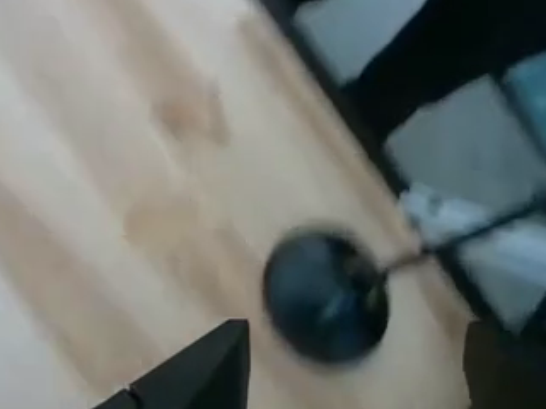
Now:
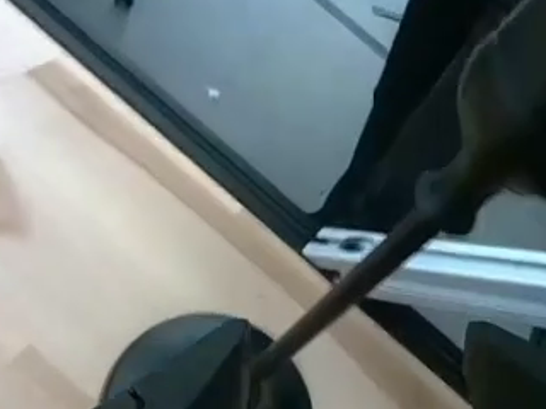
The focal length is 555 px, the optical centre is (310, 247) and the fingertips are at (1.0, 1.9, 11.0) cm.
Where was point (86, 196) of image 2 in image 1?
[264, 129]
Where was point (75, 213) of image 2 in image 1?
[257, 136]
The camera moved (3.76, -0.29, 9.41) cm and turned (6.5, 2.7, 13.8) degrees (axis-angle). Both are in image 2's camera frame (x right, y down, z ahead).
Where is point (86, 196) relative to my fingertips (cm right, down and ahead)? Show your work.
Match in image 1: (264, 129)
Lens distortion: small
Corrected for the turn = (264, 129) rotated by (-6.5, -2.7, -13.8) degrees = (220, 210)
Parallax in x = 220 - 86 = 134 px
Pixels from centre = 220 - 310 = -90 px
Depth = (focal length * move right - pixels from centre * move ahead) / parallax = (555 * 3.76 - (-90) * 9.41) / 134 = (2086.8 - (-846.9)) / 134 = 2933.7 / 134 = 21.9 cm
Right of the camera = (x - centre x) * depth / focal length = (86 - 310) * 21.9 / 555 = -8.8 cm
Down from the camera = (y - centre y) * depth / focal length = (196 - 247) * 21.9 / 555 = -2.0 cm
From the fingertips = (right, down, depth) - fingertips = (-8.8, -2.0, 21.9) - (1.0, 1.9, 11.0) = (-9.8, -3.9, 10.9) cm
If I closed now, would that point be between the fingertips? no
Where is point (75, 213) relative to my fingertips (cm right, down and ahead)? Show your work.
Match in image 1: (257, 136)
Lens distortion: small
Corrected for the turn = (257, 136) rotated by (-6.5, -2.7, -13.8) degrees = (214, 218)
Parallax in x = 214 - 75 = 139 px
Pixels from centre = 214 - 310 = -96 px
Depth = (focal length * move right - pixels from centre * move ahead) / parallax = (555 * 3.76 - (-96) * 9.41) / 139 = (2086.8 - (-903.36)) / 139 = 2990.16 / 139 = 21.5 cm
Right of the camera = (x - centre x) * depth / focal length = (75 - 310) * 21.5 / 555 = -9.1 cm
Down from the camera = (y - centre y) * depth / focal length = (213 - 247) * 21.5 / 555 = -1.3 cm
From the fingertips = (right, down, depth) - fingertips = (-9.1, -1.3, 21.5) - (1.0, 1.9, 11.0) = (-10.1, -3.2, 10.5) cm
If I closed now, would that point be between the fingertips? no
